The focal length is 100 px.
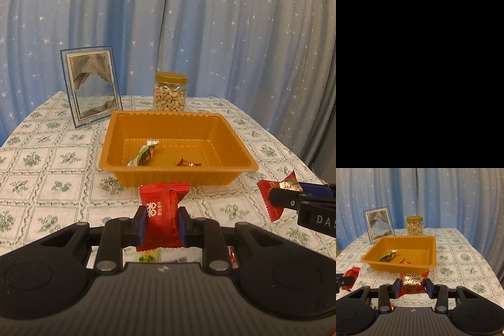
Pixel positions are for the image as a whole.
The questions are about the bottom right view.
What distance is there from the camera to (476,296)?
65 mm

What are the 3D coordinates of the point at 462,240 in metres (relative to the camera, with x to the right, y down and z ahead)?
(0.264, -0.072, 0.551)

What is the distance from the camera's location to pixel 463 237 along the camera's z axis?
60.5 cm

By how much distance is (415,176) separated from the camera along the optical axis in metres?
0.60

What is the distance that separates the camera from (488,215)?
2.181ft

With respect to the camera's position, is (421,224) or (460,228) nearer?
(421,224)

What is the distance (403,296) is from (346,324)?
24.0 centimetres

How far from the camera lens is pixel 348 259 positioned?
42.4 centimetres

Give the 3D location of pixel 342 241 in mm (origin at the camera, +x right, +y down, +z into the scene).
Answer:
(-998, -152, 955)

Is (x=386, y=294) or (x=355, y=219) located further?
(x=355, y=219)

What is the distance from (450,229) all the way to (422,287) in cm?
71.8

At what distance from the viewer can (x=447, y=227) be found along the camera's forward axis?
81.0 centimetres

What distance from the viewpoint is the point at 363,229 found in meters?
0.88

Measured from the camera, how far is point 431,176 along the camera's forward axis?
62.6 centimetres

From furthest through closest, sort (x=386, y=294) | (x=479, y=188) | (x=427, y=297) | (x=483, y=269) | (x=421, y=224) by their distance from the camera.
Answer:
(x=479, y=188) → (x=421, y=224) → (x=483, y=269) → (x=427, y=297) → (x=386, y=294)

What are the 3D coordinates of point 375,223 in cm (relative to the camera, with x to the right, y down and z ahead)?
(-27.0, -17.9, 54.0)

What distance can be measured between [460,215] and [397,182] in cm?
64.4

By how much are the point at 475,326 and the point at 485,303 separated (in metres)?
0.03

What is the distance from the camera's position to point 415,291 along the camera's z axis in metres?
0.13

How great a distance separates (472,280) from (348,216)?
115.1 cm

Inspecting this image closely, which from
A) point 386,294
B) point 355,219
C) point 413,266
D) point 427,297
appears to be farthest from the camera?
point 355,219

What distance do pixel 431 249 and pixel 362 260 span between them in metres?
0.27

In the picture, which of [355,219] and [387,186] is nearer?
[387,186]
